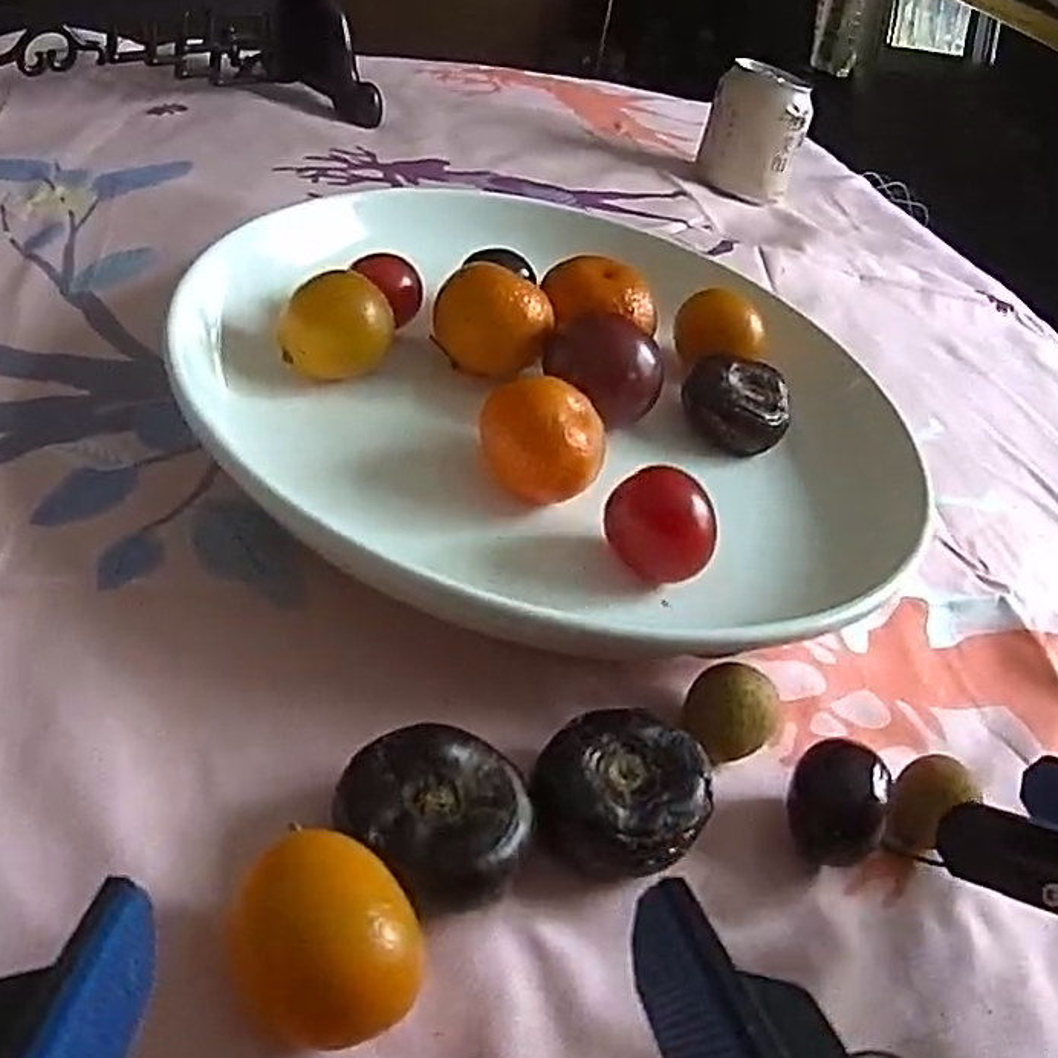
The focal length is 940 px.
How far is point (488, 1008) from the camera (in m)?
0.178
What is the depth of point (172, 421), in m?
0.289
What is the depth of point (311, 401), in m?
0.293
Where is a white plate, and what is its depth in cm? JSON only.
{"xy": [369, 468], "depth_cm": 27.6}
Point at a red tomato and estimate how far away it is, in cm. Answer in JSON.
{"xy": [658, 517], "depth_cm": 24.4}
